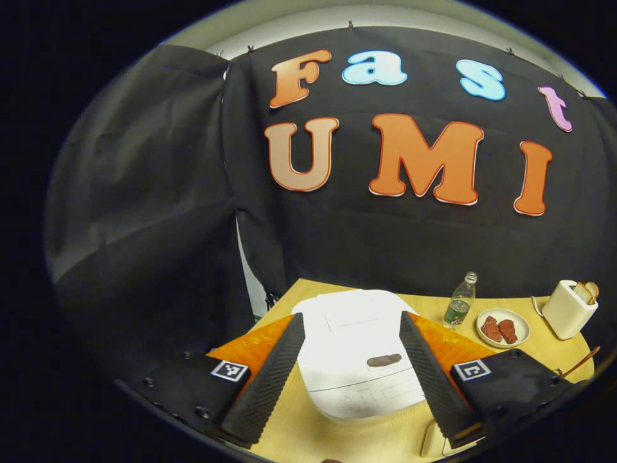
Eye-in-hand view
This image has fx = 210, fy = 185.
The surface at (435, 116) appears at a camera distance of 0.449 metres.
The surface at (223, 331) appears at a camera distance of 0.889 metres.
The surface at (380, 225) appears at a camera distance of 0.669 metres.
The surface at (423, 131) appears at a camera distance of 0.485 metres.
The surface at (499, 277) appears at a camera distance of 0.500 metres.
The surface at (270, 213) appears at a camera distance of 0.942 metres.
